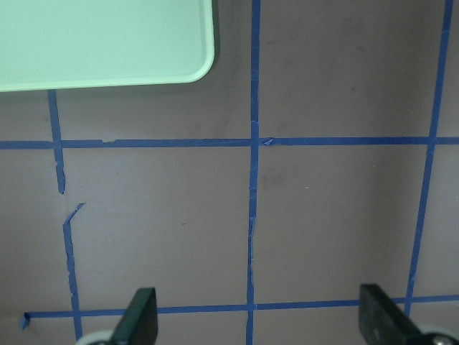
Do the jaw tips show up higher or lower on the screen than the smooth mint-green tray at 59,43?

In the photo, the jaw tips appear lower than the smooth mint-green tray at 59,43.

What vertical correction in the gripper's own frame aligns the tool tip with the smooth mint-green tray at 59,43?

Shift 7.2 inches up.

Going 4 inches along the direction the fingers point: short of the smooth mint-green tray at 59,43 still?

yes

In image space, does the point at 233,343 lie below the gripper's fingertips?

Yes.

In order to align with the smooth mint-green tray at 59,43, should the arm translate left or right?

Hmm, left.

